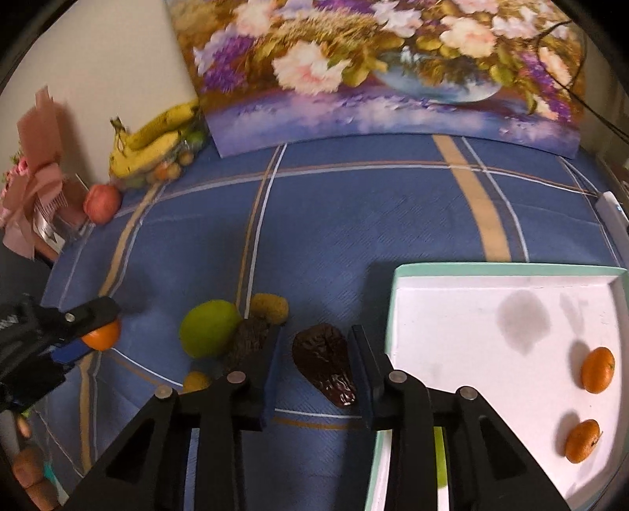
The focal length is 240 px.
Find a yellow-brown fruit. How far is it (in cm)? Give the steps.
Pixel: (270, 307)
Opposite edges: (249, 306), (288, 311)
Size in the image = sqrt((288 - 249)^2 + (311 - 306)^2) = 39 px
Real size: about 2.8 cm
Depth = focal length * real size / size in the image = 240 * 2.8 / 39 = 17.2 cm
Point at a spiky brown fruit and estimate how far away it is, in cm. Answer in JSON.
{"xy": [247, 340], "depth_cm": 14.3}
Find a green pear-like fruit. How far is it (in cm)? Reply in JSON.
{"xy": [208, 328], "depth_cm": 14.9}
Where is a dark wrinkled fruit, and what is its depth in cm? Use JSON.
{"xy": [326, 364], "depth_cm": 13.2}
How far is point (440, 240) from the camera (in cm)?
17.1
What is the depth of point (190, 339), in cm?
14.8
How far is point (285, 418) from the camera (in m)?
0.139
